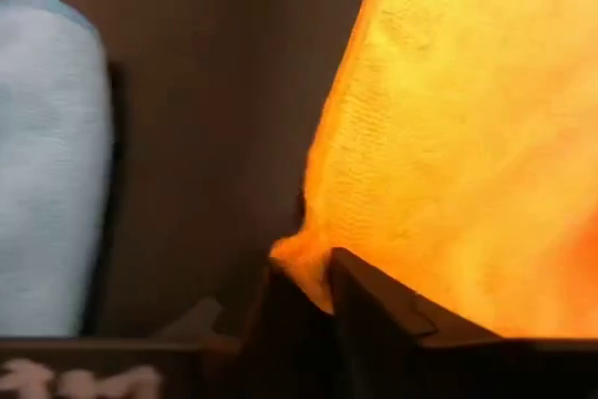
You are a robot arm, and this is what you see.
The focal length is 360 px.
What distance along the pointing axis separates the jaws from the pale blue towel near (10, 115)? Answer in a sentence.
The forward distance from the fingertips along the approach axis to the pale blue towel near (10, 115) is 2.0 centimeters.
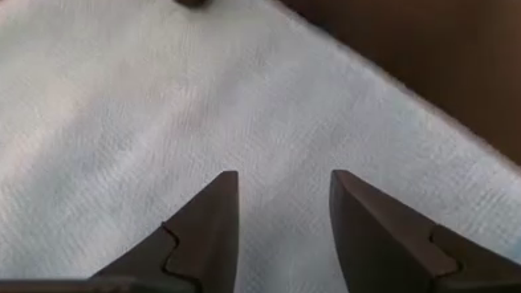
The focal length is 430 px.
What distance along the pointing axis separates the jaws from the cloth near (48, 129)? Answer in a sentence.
The forward distance from the fingertips along the approach axis to the cloth near (48, 129) is 4.6 centimeters.
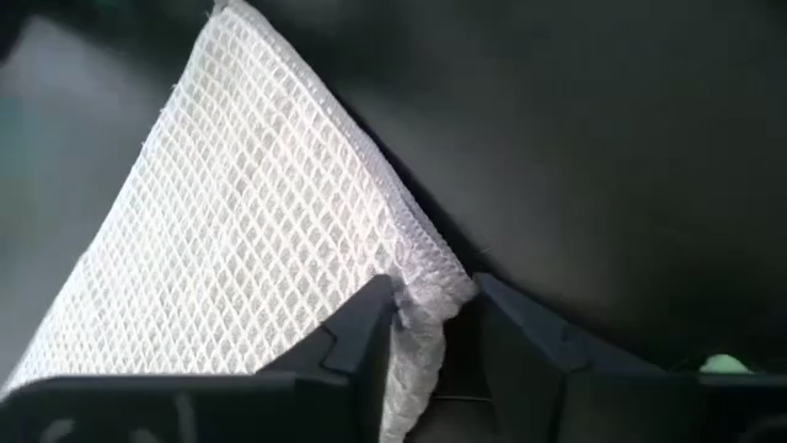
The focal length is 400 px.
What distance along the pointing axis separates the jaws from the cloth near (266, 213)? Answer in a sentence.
The forward distance from the fingertips along the approach axis to the cloth near (266, 213) is 4.5 centimeters.
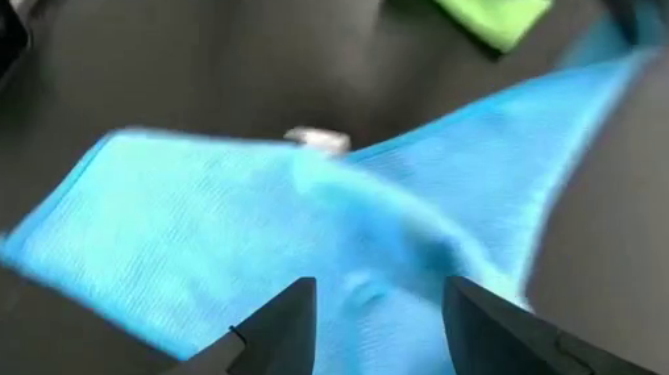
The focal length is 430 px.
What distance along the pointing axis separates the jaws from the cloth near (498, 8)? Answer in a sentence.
The forward distance from the fingertips along the approach axis to the cloth near (498, 8) is 23.0 centimeters.
